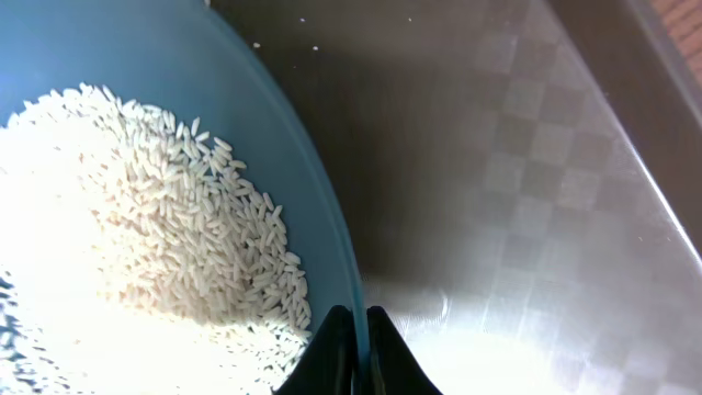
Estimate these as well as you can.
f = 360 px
Checking: how far is the spot at (477, 190) from my camera right now?
11.7 cm

Is the spot at (620, 74) in excess of 6.4 cm from the lens? Reply YES or NO.
YES

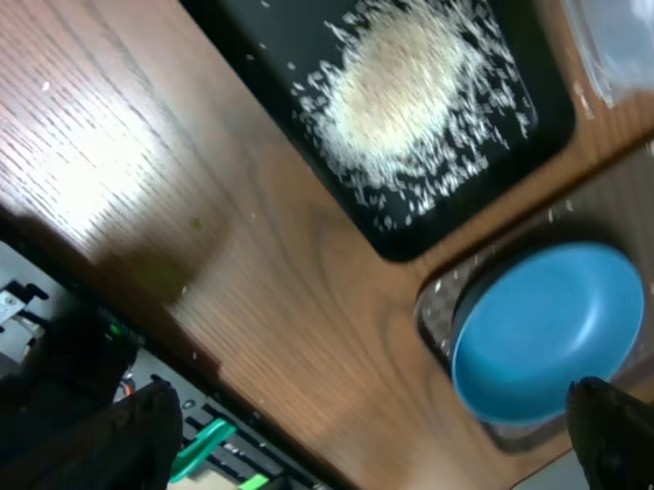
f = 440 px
Checking: how far is the spot at (25, 391) from my camera right now?
28.1 cm

Is the spot at (515, 387) in excess of 70 cm from the lens? Reply YES or NO.
NO

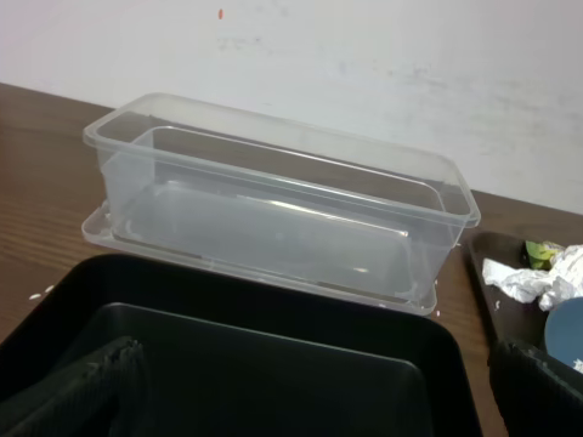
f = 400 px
Checking: how far is the spot at (118, 191) from my camera right now?
34.7 cm

Is the spot at (114, 119) in excess of 72 cm from the lens? Reply YES or NO.
NO

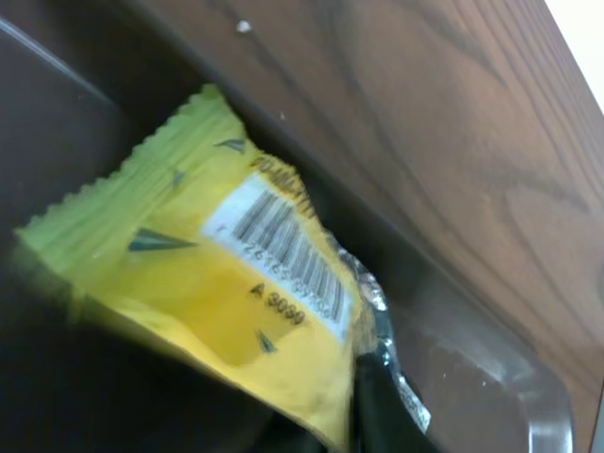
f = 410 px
Checking: how far is the spot at (189, 119) from my camera right now?
7.9 cm

Is the spot at (334, 132) in excess of 6 cm from the lens? Reply YES or NO.
YES

